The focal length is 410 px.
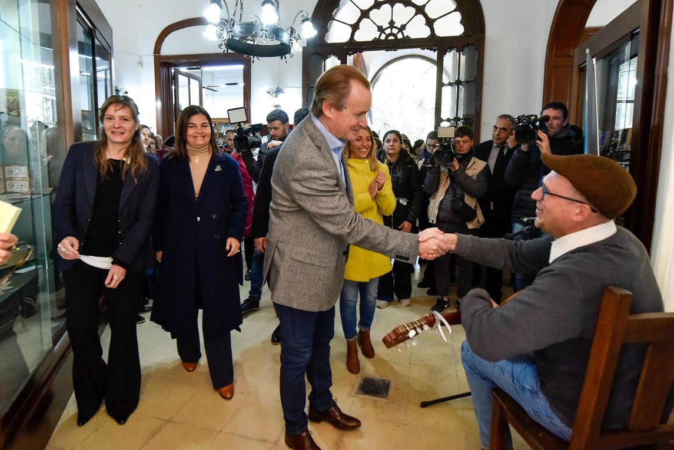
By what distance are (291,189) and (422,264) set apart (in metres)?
3.08

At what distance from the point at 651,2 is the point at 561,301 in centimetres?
179

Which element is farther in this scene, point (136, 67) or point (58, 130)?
point (136, 67)

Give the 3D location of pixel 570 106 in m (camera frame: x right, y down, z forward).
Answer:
(2.17, -1.11, 3.77)

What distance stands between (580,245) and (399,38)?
4.60 meters

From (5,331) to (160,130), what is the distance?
196 inches

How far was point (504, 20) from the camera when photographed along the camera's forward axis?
15.5 feet

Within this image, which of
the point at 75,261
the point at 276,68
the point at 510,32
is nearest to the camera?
the point at 75,261

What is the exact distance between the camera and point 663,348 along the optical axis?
3.23 feet

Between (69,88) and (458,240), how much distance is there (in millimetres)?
2123

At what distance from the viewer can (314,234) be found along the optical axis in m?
1.48

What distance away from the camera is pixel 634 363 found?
1.09 m

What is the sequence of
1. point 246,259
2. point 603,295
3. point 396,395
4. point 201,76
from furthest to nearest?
point 201,76
point 246,259
point 396,395
point 603,295

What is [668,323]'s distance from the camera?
94 cm

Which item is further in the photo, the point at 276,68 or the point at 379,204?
the point at 276,68

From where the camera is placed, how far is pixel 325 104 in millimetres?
1422

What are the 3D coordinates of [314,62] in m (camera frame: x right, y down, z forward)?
(-0.31, -2.21, 5.45)

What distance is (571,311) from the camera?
1054 mm

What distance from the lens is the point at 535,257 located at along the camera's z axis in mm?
1511

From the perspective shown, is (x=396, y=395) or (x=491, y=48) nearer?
(x=396, y=395)

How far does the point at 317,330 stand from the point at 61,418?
1.28 metres

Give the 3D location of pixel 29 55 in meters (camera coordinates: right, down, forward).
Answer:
(-1.51, -0.83, 1.96)

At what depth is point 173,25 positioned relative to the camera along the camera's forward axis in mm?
5836
